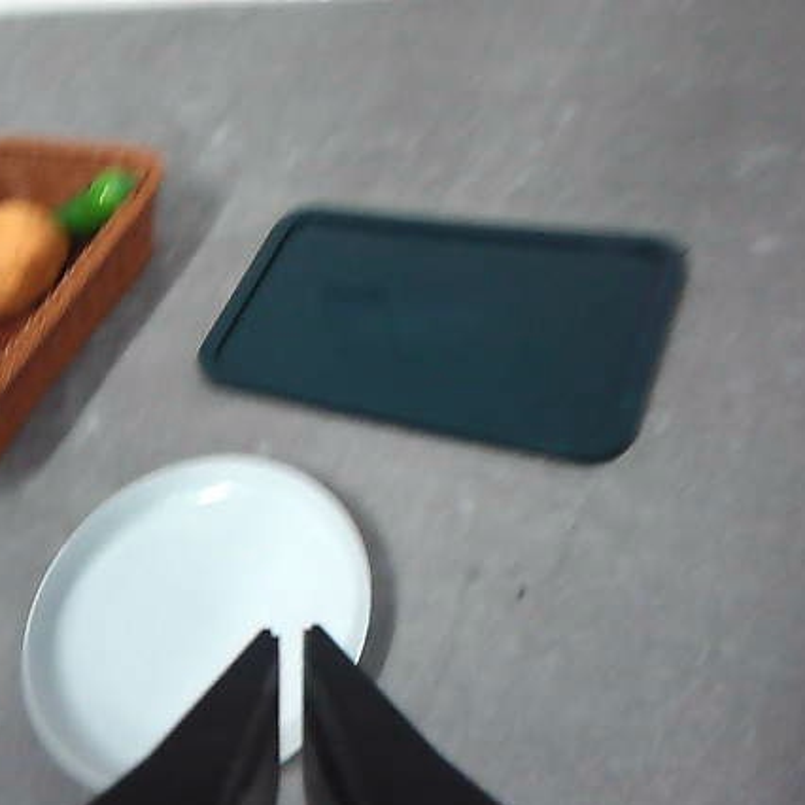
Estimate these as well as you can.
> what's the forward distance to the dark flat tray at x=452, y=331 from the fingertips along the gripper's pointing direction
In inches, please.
approximately 15.5 in
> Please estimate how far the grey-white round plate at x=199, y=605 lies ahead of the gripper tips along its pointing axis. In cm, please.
approximately 28.5 cm
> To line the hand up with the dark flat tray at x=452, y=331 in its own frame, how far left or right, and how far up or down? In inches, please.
right: 3.9 in / down: 1.8 in
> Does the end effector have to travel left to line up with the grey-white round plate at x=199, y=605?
yes
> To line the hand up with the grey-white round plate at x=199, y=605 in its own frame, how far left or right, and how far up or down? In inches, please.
left: 1.8 in / down: 6.6 in
